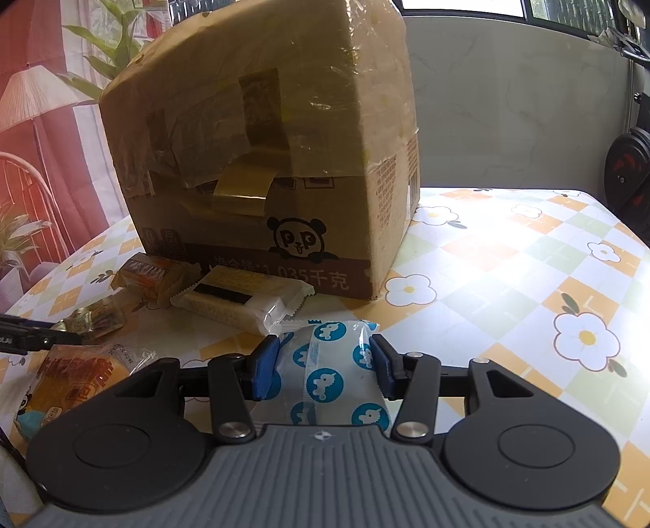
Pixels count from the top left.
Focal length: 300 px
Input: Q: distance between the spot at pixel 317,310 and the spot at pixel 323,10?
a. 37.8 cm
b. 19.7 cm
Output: b
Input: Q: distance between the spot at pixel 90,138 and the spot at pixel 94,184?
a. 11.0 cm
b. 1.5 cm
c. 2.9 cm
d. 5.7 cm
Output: a
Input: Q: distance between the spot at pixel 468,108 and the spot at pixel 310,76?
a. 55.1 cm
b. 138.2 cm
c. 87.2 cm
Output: b
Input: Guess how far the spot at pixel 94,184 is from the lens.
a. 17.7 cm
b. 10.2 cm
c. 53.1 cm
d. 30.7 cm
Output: c
